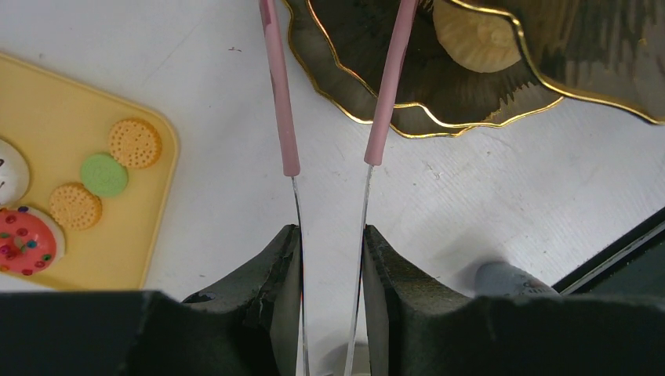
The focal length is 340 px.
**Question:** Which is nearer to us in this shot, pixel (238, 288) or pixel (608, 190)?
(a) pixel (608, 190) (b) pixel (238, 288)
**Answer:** b

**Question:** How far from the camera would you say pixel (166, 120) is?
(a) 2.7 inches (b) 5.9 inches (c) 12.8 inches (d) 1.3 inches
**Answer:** c

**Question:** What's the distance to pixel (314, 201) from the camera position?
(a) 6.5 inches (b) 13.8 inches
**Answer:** b

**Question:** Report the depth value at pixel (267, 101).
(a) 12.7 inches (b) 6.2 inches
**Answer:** a

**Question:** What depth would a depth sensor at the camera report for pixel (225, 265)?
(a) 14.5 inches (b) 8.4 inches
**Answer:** a

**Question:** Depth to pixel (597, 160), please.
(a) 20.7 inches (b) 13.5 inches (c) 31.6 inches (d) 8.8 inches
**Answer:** b

